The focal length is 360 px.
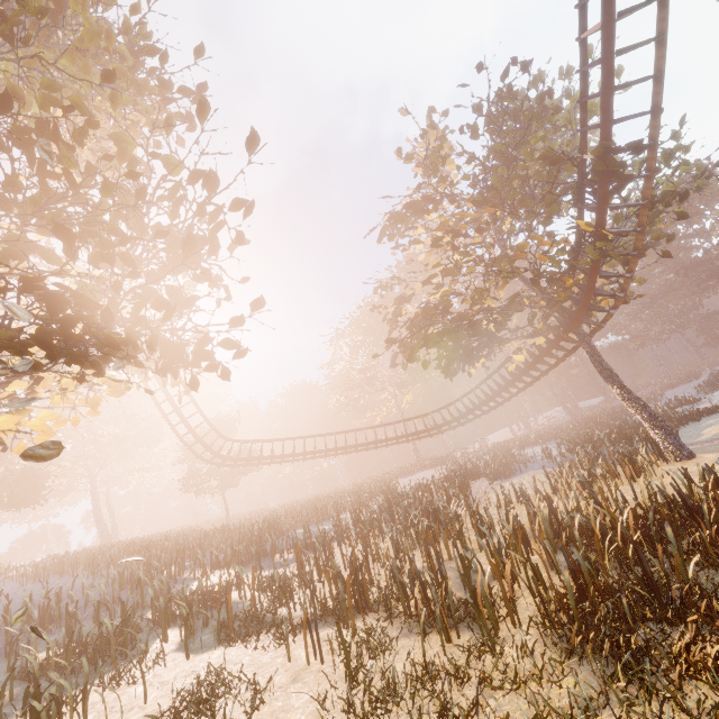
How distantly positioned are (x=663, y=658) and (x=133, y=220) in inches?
418

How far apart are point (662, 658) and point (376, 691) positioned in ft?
11.9

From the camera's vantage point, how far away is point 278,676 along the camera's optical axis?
21.4 feet

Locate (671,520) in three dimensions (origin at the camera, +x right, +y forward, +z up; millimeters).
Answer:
(6938, 8000, -3588)

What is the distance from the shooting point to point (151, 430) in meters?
41.3

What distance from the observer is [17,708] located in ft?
24.0

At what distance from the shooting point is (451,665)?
5.57m

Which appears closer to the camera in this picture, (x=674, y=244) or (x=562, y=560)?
(x=562, y=560)

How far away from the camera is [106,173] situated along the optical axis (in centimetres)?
933

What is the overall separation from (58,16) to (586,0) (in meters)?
14.2

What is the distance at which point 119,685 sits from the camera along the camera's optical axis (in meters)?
7.37

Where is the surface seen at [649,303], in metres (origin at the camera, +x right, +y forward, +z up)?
(51.85, 64.19, 9.93)

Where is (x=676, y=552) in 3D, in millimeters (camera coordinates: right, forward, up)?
(5390, 6105, -3272)

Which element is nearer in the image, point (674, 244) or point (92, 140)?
point (92, 140)

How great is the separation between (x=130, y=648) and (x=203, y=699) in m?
4.76

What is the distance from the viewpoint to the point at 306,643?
6691mm

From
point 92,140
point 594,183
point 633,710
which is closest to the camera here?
point 633,710

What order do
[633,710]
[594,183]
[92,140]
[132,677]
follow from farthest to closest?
[594,183]
[92,140]
[132,677]
[633,710]

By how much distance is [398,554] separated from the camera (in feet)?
33.7

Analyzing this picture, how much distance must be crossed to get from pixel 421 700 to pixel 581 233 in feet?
52.8

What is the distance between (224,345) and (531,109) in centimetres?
1764

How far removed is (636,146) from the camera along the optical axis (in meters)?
10.7

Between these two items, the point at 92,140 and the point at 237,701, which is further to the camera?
the point at 92,140
